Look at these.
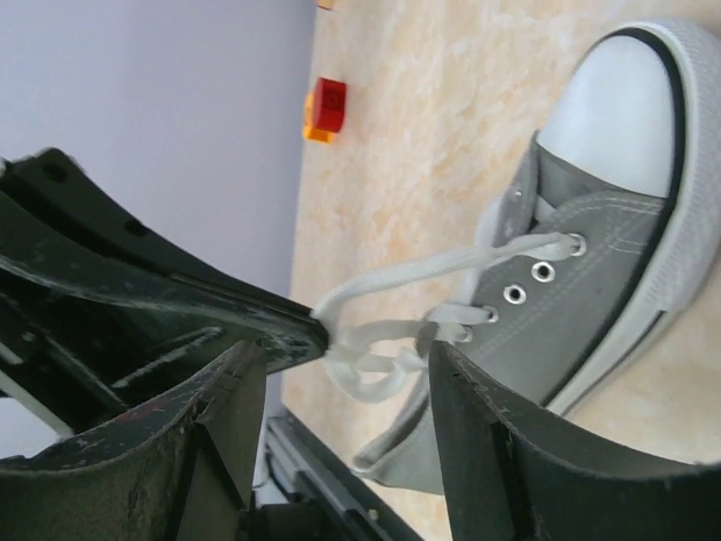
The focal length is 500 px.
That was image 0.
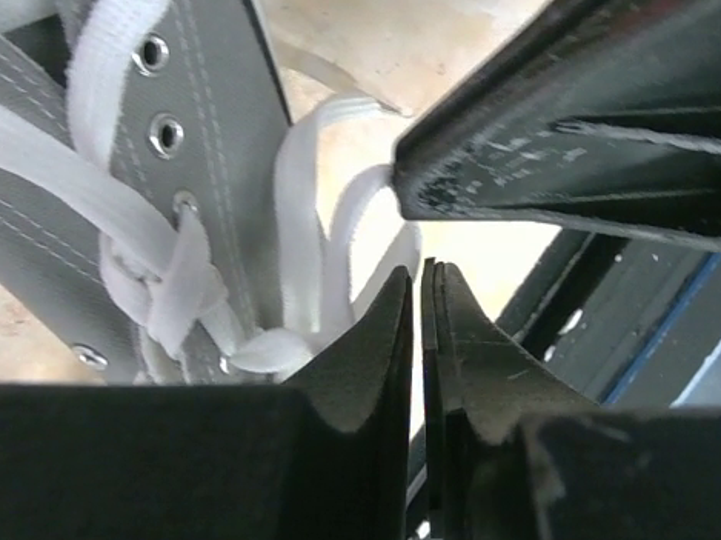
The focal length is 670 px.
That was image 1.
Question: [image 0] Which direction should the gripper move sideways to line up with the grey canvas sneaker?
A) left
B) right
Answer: B) right

